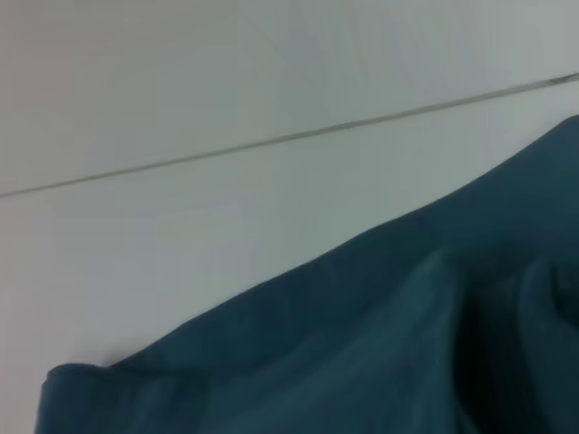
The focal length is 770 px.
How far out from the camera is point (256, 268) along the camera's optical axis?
14.33 inches

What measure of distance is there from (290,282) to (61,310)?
0.15m

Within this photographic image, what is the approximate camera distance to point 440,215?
0.32 meters

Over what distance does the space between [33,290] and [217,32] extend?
0.18 meters

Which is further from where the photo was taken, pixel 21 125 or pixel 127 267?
pixel 21 125

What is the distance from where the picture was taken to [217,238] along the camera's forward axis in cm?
38.7

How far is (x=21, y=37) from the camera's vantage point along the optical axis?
0.58m

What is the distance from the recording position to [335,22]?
0.41m

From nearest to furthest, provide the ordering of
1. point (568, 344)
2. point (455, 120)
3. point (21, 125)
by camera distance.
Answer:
1. point (568, 344)
2. point (455, 120)
3. point (21, 125)

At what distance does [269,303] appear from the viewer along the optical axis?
348 millimetres

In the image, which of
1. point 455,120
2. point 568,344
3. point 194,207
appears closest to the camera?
point 568,344

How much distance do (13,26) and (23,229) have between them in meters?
0.20

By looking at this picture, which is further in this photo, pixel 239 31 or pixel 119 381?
pixel 239 31

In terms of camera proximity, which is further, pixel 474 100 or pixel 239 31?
pixel 239 31

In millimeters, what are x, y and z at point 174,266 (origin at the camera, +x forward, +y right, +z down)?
(395, -58, 25)

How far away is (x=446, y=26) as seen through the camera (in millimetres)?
364

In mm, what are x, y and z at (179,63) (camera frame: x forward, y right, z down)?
(466, -65, -91)

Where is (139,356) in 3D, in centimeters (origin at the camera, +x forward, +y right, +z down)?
(37.9, -7.2, 6.8)

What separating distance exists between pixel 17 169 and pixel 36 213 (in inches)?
1.92

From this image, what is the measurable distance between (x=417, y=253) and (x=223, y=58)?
190 millimetres

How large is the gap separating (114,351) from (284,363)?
0.11 meters

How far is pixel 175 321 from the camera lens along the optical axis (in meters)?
0.38

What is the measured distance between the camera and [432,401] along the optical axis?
0.23 meters
